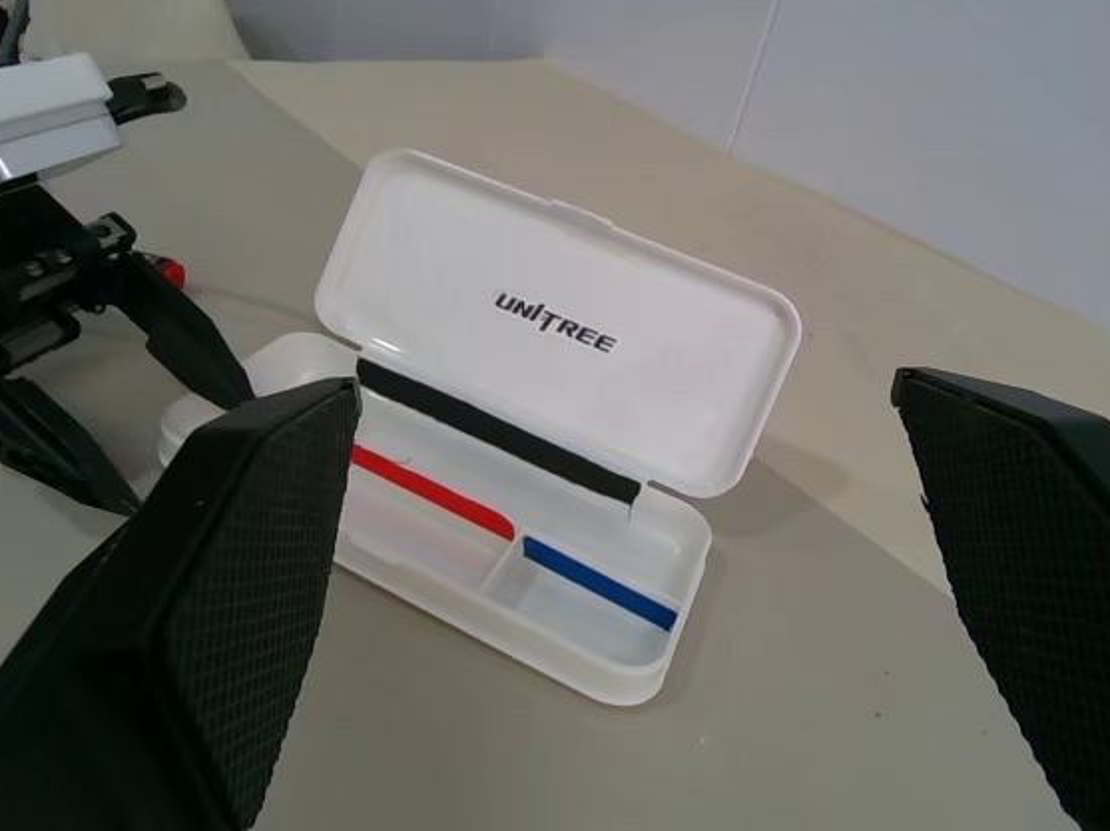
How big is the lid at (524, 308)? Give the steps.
Actual size ≈ 18.0 cm
Endpoints: (341, 231), (767, 411)
Apparent size = sqrt((767 - 341)^2 + (411 - 231)^2) = 462 px
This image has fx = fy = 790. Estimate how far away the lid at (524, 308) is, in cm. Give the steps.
Depth = focal length * actual size / apparent size = 790 * 18.0 / 462 = 30.8 cm
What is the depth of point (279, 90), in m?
0.684
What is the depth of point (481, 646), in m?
0.246
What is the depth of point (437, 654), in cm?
24.1
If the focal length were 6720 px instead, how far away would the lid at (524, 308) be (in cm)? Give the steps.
Depth = focal length * actual size / apparent size = 6720 * 18.0 / 462 = 261.8 cm
